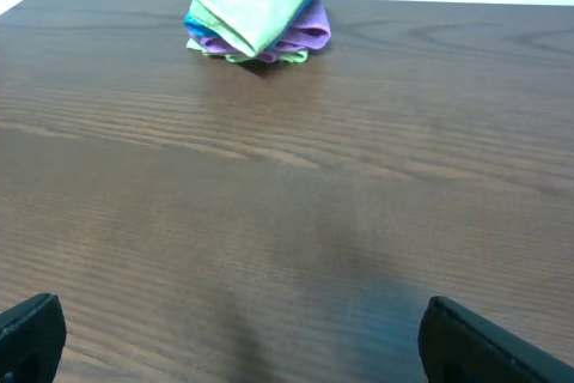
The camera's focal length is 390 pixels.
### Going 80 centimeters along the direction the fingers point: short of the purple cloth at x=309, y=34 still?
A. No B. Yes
A

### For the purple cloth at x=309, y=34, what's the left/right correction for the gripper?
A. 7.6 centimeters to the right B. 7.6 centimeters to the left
A

